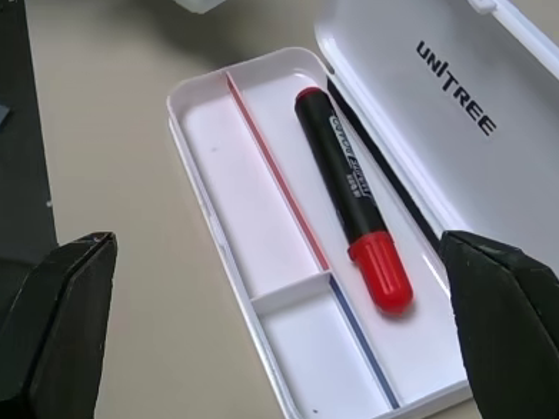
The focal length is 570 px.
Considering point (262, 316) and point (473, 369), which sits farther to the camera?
point (262, 316)

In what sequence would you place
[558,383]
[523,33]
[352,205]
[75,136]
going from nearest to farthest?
[558,383]
[523,33]
[352,205]
[75,136]

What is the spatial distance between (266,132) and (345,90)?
0.044 m

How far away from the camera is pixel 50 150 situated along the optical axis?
29.0cm

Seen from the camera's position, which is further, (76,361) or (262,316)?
(262,316)

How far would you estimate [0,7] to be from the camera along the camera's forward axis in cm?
164.3

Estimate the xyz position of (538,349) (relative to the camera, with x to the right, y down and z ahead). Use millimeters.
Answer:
(38, 21, 87)

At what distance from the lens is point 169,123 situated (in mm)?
294

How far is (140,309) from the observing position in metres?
0.237

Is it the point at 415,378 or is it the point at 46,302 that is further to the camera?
the point at 415,378

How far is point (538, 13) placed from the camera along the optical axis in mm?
332

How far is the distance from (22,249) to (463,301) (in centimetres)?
117.6

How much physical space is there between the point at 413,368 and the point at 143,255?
0.408 ft

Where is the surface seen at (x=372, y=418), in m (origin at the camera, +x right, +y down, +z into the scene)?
(0.032, 0.073, 0.197)

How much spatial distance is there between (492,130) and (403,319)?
0.258ft

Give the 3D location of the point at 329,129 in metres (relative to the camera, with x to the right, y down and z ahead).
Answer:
(0.023, -0.038, 0.269)

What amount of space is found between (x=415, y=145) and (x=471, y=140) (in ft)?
0.117

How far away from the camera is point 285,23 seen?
0.340 m

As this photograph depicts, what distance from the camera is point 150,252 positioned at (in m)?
0.253

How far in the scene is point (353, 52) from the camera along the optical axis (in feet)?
0.923

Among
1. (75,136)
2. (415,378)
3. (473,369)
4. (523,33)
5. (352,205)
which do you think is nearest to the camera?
(473,369)

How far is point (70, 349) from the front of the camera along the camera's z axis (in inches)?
3.55

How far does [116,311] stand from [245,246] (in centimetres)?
6.2
